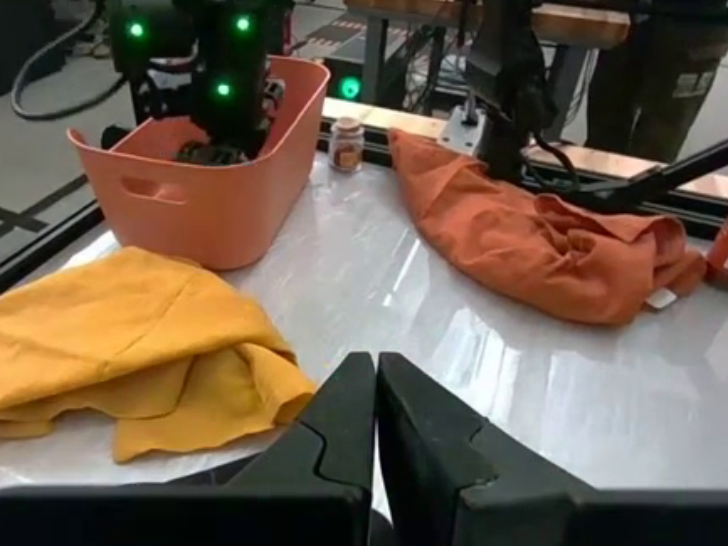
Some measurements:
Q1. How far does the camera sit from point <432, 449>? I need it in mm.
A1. 67 mm

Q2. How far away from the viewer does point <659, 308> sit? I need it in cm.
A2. 51 cm

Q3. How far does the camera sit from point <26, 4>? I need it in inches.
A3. 117 in

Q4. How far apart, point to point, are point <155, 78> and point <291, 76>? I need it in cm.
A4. 21 cm

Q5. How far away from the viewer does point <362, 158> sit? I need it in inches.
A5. 28 in

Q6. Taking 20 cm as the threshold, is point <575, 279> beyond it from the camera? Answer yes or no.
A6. yes

